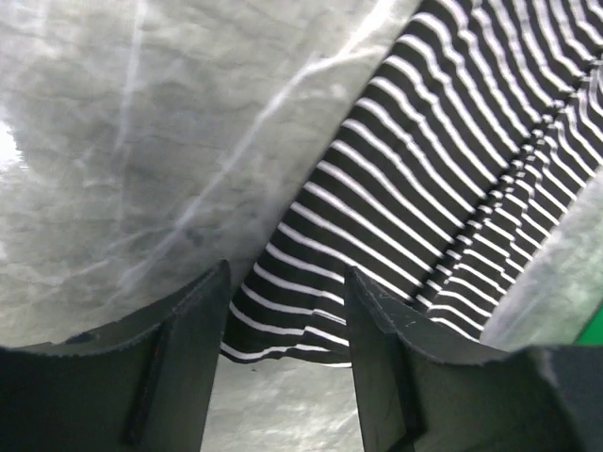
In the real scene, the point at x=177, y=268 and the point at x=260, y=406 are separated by 102 millimeters, point to point.
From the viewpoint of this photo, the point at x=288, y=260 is 160 millimeters away.
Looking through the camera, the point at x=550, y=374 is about 33 millimeters away.
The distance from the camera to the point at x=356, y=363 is 123 millimeters.
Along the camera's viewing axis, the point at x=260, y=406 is 199 millimeters out.
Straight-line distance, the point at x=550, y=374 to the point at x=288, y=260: 129 millimeters.
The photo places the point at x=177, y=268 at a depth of 143 millimeters.
